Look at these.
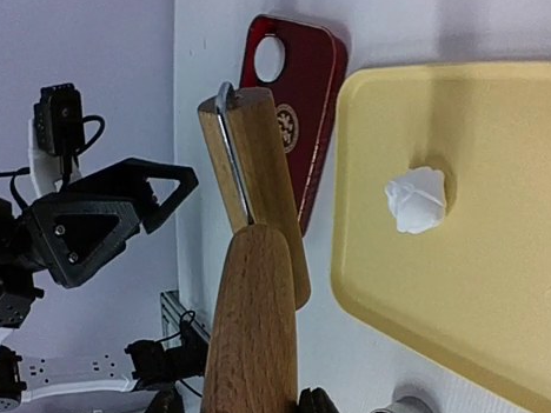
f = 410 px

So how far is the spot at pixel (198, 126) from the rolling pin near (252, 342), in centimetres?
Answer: About 61.0 centimetres.
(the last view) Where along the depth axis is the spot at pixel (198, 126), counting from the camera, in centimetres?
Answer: It's roughly 67.1 centimetres from the lens.
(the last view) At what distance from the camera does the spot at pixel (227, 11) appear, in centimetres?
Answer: The depth is 54.7 centimetres.
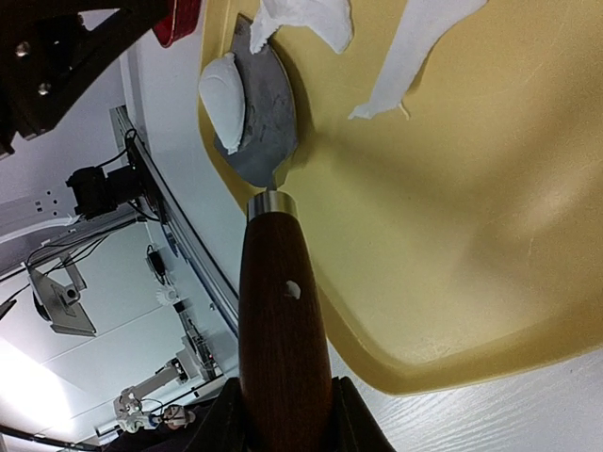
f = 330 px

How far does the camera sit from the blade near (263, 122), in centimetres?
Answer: Around 15.5 centimetres.
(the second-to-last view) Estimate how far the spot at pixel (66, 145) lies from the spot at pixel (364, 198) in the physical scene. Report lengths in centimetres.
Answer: Roughly 25.6 centimetres.
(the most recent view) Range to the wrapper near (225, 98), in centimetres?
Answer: Approximately 16.3 centimetres.
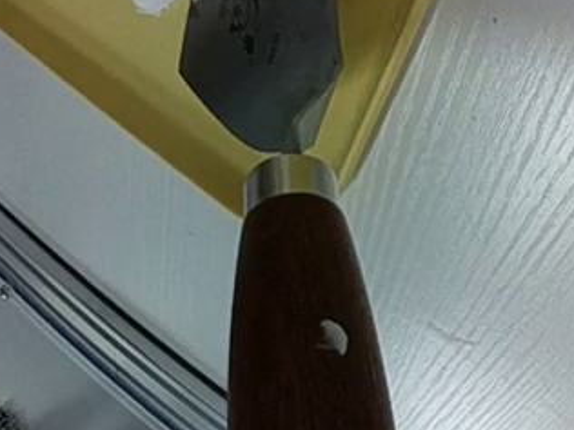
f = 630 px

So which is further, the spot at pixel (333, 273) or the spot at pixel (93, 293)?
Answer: The spot at pixel (93, 293) lies farther out.
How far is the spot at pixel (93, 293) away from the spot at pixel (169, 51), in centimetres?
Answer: It comes to 21.0 centimetres.
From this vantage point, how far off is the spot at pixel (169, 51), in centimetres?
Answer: 22.1 centimetres from the camera.
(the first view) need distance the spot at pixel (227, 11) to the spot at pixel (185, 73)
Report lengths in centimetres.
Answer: Somewhere around 19.4 centimetres.
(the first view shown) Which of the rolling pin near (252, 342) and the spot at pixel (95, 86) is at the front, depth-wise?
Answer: The rolling pin near (252, 342), it seems.
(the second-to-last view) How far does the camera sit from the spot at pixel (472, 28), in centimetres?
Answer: It's about 6.7 centimetres away.
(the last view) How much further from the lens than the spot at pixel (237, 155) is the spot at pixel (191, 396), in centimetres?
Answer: It's 12.4 centimetres farther away.
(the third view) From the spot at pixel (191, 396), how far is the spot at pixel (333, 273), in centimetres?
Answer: 27.3 centimetres or so.
